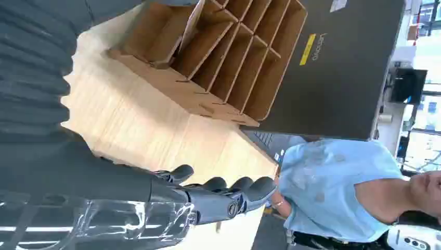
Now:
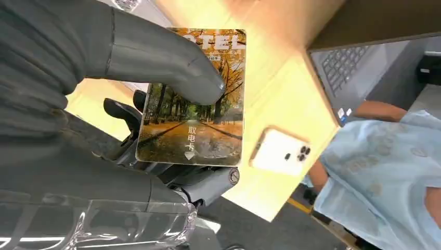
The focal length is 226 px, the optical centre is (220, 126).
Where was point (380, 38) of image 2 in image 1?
[292, 132]
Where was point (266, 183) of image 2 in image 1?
[238, 239]
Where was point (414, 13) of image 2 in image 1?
[308, 113]
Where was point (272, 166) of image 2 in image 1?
[239, 226]
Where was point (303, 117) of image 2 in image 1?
[251, 174]
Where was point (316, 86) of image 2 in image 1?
[254, 146]
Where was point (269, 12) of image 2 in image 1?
[203, 119]
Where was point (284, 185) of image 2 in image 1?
[252, 231]
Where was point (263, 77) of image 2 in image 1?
[212, 166]
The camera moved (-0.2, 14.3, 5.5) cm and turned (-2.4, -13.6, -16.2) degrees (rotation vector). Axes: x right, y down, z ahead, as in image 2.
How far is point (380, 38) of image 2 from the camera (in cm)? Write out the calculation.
Match in image 1: (292, 132)
Lens distortion: small
Corrected for the turn = (292, 132) rotated by (2.4, 13.6, 16.2) degrees = (352, 153)
Parallax in y = 153 − 38 = 115 px
Pixels from centre = 153 − 126 = 27 px
Depth = (focal length × move down − pixels from centre × move ahead) / parallax = (226 × 14.3 − 27 × 5.5) / 115 = (3231.8 − 148.5) / 115 = 3083.3 / 115 = 26.8 cm
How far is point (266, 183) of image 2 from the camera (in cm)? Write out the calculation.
Match in image 1: (238, 239)
Lens distortion: small
Corrected for the turn = (238, 239) rotated by (2.4, 13.6, 16.2) degrees = (260, 239)
Parallax in y = 239 − 183 = 56 px
Pixels from centre = 239 − 126 = 113 px
Depth = (focal length × move down − pixels from centre × move ahead) / parallax = (226 × 14.3 − 113 × 5.5) / 56 = (3231.8 − 621.5) / 56 = 2610.3 / 56 = 46.6 cm
